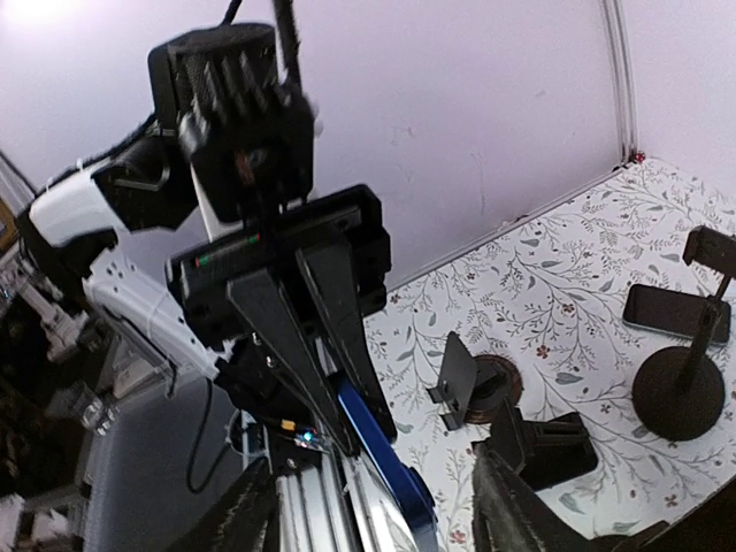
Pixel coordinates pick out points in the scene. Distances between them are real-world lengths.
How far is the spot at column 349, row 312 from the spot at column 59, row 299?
48.7 inches.
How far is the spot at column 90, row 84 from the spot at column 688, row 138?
37.6 inches.
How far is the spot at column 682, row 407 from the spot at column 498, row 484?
14.9 inches.
